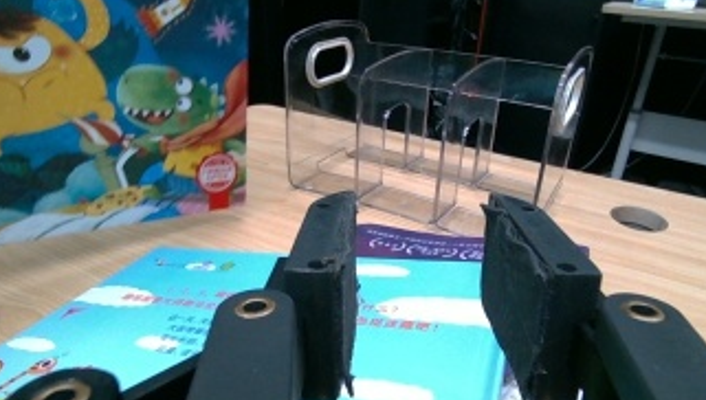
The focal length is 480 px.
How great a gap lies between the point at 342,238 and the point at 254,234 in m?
0.337

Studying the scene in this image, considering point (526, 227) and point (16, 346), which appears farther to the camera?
point (16, 346)

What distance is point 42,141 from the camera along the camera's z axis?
0.346 metres

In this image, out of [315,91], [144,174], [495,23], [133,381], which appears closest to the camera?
[133,381]

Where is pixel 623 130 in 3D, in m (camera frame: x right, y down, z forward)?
(1.064, -0.272, 1.819)

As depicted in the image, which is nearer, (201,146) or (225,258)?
(225,258)

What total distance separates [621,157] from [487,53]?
0.690m

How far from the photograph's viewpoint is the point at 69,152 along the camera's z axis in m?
0.359

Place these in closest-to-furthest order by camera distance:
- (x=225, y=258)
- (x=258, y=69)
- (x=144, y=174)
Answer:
(x=225, y=258) → (x=144, y=174) → (x=258, y=69)

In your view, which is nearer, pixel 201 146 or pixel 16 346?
pixel 16 346

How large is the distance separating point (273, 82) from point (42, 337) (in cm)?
140.7

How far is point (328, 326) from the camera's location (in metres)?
0.076

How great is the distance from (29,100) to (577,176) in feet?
1.646

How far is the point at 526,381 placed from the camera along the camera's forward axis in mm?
79

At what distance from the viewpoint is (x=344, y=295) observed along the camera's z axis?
77mm

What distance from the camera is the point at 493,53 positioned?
1979 millimetres

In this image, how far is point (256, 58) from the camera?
60.97 inches

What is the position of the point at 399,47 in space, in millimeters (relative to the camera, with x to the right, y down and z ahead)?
(50, -163, 515)

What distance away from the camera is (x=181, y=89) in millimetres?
377

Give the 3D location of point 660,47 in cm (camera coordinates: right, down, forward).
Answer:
(110.2, -54.7, 165.4)

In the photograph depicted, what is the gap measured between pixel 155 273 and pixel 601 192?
0.427m

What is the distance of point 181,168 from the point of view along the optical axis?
407mm

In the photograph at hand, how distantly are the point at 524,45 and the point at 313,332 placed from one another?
6.465 ft
